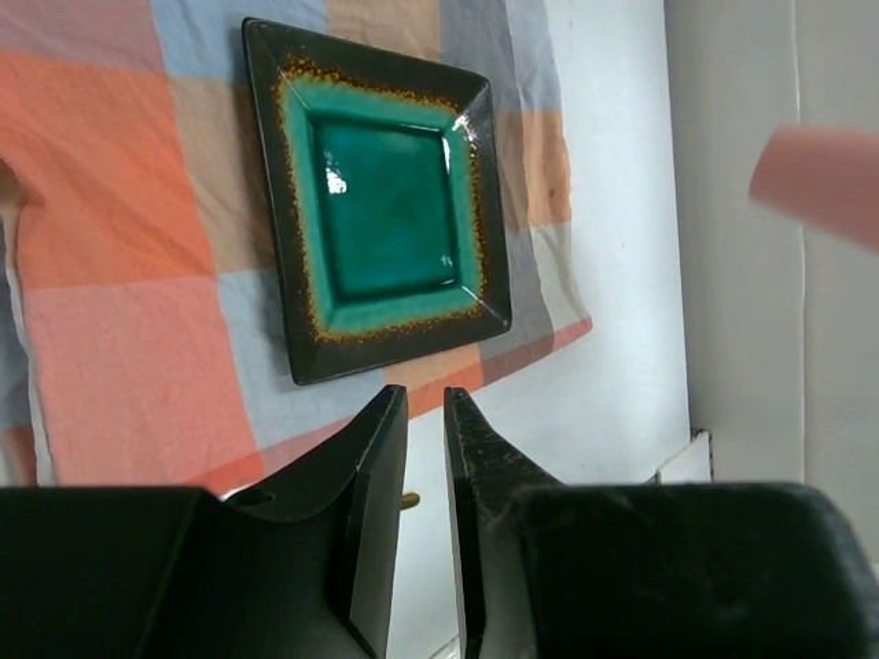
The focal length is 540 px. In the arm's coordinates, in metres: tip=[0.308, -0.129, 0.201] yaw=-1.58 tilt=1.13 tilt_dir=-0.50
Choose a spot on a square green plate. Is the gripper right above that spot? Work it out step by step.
Square green plate: at (382, 186)
Going straight down, the gripper lands at: (186, 380)
Offset right in the image ≈ 0.127 m
Offset up in the image ≈ 0.129 m
Image right, in the arm's axes = (cos(yaw), sin(yaw)) = (cos(-1.58), sin(-1.58)) = (-0.009, -1.000)
Image up, in the arm's axes = (-sin(yaw), cos(yaw)) = (1.000, -0.009)
Move = offset right · image right + offset up · image up = 0.127 · (-0.009, -1.000) + 0.129 · (1.000, -0.009) = (0.128, -0.128) m
Goal = tip + move = (0.308, -0.129) + (0.128, -0.128) = (0.436, -0.257) m
Distance to move = √(0.128² + (-0.128)²) = 0.181 m
Lined up (within 0.02 m)? 0.181 ≥ 0.02, so no
